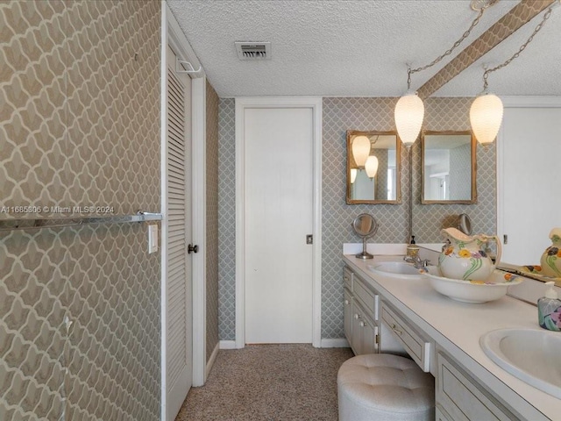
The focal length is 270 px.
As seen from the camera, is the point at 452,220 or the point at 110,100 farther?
the point at 452,220

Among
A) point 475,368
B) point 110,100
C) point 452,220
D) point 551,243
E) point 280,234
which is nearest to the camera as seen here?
point 475,368

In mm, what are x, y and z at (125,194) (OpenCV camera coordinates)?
(-591, -62, 1049)

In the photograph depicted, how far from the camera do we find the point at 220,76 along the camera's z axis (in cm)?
217

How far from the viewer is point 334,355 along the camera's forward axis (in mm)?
2426

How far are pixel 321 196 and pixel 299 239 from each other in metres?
0.46

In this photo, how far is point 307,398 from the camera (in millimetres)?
1877

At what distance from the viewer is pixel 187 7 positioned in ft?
4.68

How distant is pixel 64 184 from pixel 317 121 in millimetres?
2164

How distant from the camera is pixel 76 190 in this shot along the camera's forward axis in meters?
0.79

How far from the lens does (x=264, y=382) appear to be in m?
2.05

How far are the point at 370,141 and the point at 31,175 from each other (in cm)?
239

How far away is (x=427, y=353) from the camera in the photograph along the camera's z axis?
3.51ft

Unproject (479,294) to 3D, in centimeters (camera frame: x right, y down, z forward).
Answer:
(83, 35, 115)

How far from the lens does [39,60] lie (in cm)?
66

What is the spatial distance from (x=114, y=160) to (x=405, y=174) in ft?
7.47

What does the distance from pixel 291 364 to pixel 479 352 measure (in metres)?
1.78

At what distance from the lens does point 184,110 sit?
1875mm

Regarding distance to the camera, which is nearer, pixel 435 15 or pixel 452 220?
pixel 435 15

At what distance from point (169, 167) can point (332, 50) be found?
128 cm

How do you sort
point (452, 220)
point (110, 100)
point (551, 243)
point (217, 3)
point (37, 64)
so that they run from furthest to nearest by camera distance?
point (452, 220) > point (217, 3) > point (551, 243) > point (110, 100) > point (37, 64)

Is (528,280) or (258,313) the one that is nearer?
(528,280)

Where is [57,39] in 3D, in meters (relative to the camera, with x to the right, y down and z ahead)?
(-0.58, -0.44, 0.71)
